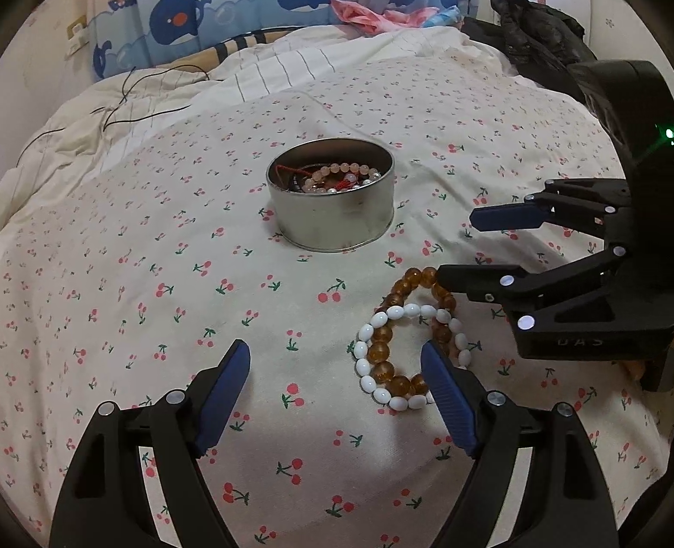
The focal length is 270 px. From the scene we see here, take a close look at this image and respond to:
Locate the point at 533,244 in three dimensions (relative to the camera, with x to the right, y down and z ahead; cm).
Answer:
(15.5, -2.3, 16.8)

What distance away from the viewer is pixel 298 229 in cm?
18.5

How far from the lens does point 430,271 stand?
16.9 centimetres

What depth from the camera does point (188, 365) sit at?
0.471 ft

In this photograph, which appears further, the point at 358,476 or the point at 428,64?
the point at 428,64

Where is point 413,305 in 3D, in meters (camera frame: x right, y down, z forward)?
(0.044, 0.018, 0.149)

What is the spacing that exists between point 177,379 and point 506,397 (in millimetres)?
175

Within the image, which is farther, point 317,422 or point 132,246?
point 132,246

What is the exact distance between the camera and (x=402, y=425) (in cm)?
11.8

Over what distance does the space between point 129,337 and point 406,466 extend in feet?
0.679

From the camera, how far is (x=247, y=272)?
0.178 metres

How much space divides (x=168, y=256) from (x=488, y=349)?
24.9 centimetres

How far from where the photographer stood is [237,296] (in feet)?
0.547

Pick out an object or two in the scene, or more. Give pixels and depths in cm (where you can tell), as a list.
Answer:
- black cable [149, 73]
- amber bead bracelet [421, 277]
- round metal tin [331, 204]: 16.1 cm
- bedsheet [163, 260]: 19.3 cm
- white bead bracelet [370, 342]

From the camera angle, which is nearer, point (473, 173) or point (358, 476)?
point (358, 476)

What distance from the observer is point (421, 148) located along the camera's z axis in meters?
0.249

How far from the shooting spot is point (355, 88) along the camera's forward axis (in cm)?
37.4

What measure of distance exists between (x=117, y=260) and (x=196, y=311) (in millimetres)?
133
